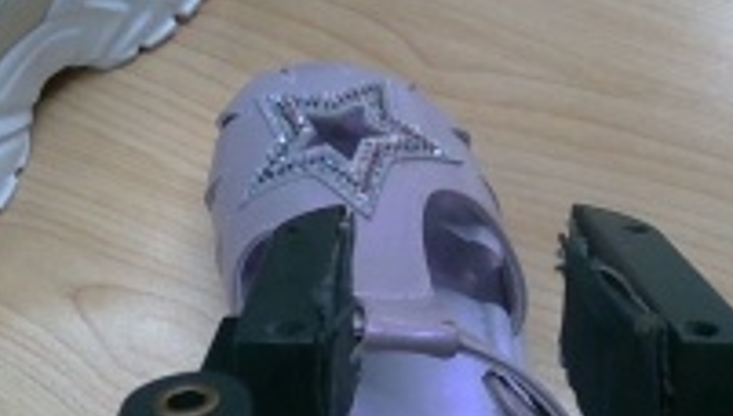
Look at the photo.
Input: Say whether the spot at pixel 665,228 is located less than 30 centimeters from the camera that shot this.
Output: Yes
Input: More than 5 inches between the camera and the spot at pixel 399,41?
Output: Yes
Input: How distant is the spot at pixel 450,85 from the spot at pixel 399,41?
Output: About 2.7 centimeters
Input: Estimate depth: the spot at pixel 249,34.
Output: About 27.4 centimeters
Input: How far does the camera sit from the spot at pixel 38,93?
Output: About 24.8 centimeters
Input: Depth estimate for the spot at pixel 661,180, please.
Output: About 22.6 centimeters
